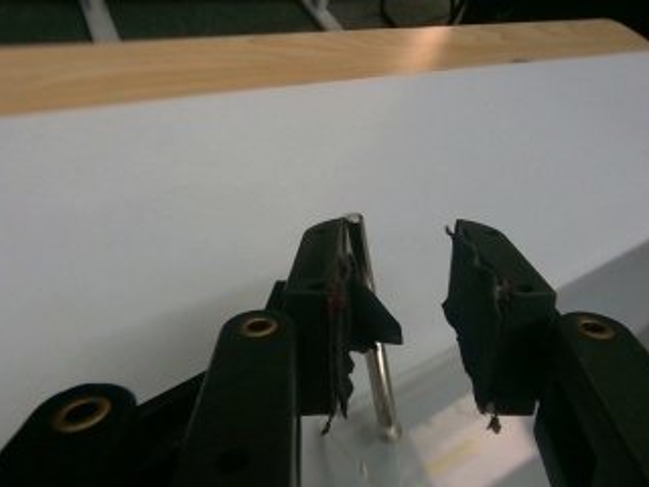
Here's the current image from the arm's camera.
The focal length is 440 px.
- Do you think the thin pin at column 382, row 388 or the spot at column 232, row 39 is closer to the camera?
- the thin pin at column 382, row 388
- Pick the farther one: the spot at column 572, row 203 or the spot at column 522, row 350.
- the spot at column 572, row 203
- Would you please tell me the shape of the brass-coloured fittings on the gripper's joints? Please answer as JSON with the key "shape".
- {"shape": "round ring"}
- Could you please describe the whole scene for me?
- Two black gripper fingers with ragged, torn-looking padding are held open above a pale surface with a light wood-coloured border. A thin, shiny metal rod is visible between them, close to the left finger. Some clear, glossy material lies near the bottom, and the background beyond the table is dark.
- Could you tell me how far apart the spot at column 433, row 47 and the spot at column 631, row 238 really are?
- 22.8 cm
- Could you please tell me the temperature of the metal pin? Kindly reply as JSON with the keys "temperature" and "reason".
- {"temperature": null, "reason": "I'm sorry, but the temperature of the pin can't be determined from a photo."}
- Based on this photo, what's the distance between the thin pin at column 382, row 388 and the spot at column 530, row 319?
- 5.4 cm
